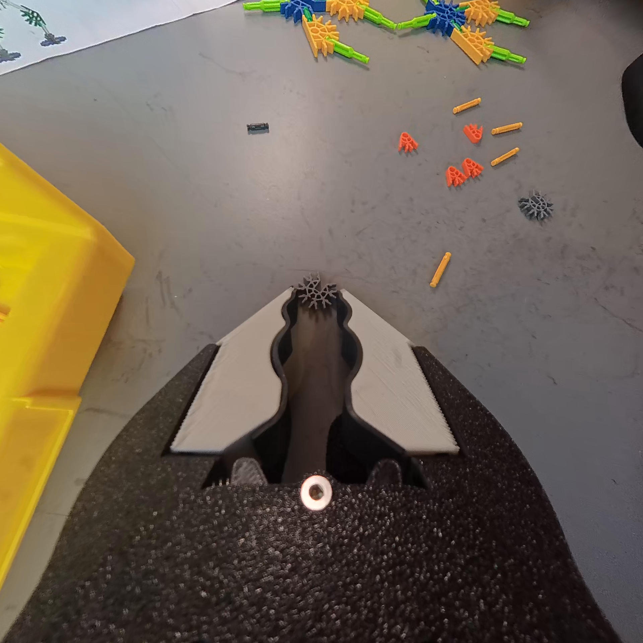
From the lens, the spot at pixel column 147, row 383 is about 135 mm away.
Seen from the camera, the spot at pixel column 158, row 398 lies at a depth of 76 mm.
Relative to the camera, the spot at pixel column 276, row 152 sits at a depth of 181 mm.
A straight line from the spot at pixel column 276, row 152 to the spot at pixel column 158, row 398 would be 172 mm long.
The distance from the spot at pixel column 57, row 75 to the spot at pixel column 608, row 321 is 393 mm.
